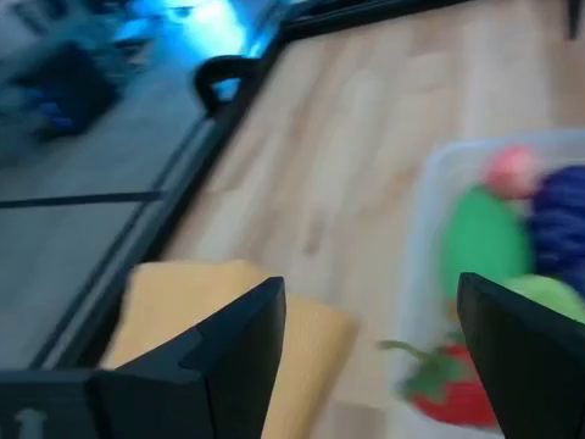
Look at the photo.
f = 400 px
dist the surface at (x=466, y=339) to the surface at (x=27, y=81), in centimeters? My estimate is 348.7 cm.
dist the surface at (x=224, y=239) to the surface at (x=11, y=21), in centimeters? My estimate is 379.6 cm.
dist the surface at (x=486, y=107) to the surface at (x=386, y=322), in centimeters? My estimate is 21.3 cm.
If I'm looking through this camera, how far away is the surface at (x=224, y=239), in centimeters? The depth is 34.8 cm.
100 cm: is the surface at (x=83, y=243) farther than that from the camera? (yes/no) yes
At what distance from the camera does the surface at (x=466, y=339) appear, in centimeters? The camera is 9.5 cm from the surface at (x=466, y=339).
